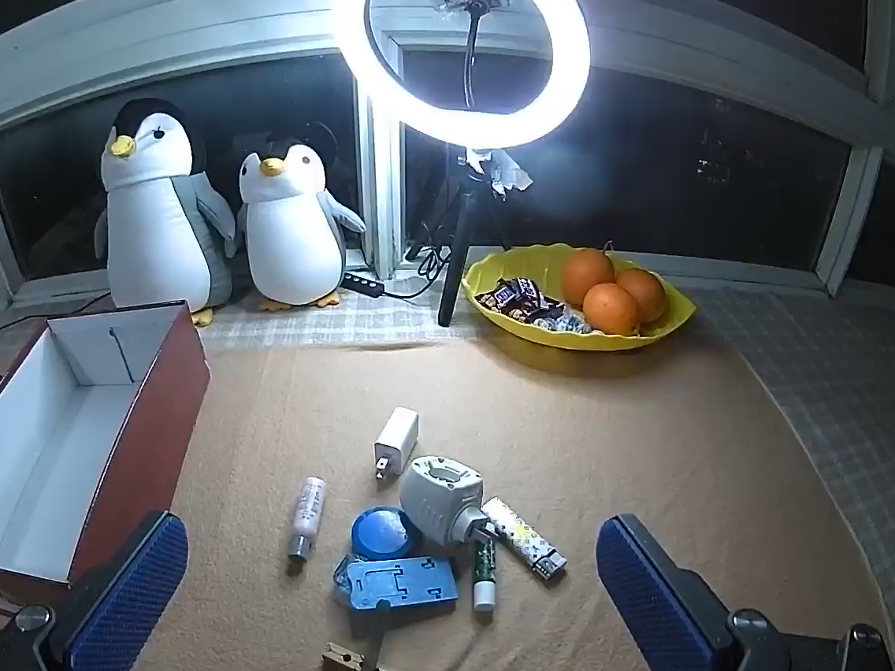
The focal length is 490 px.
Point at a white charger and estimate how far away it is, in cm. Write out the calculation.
Pixel: (396, 439)
Edges: (380, 481), (409, 409)
Span in the image = √((409 - 380)² + (481 - 409)²) = 78 px
Physical span ≈ 6.8 cm
Distance = focal length · physical span / span in the image = 490 · 6.8 / 78 = 42.7 cm
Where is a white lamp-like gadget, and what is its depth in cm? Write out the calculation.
Pixel: (442, 498)
Edges: (410, 463), (477, 530)
Span in the image = √((477 - 410)² + (530 - 463)²) = 95 px
Physical span ≈ 7.1 cm
Distance = focal length · physical span / span in the image = 490 · 7.1 / 95 = 36.6 cm
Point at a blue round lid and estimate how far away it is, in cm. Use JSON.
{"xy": [382, 532], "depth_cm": 35.9}
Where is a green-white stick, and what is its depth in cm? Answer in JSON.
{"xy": [484, 576], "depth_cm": 33.0}
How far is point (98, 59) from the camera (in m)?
0.445
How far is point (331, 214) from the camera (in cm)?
57.9
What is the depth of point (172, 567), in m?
0.098
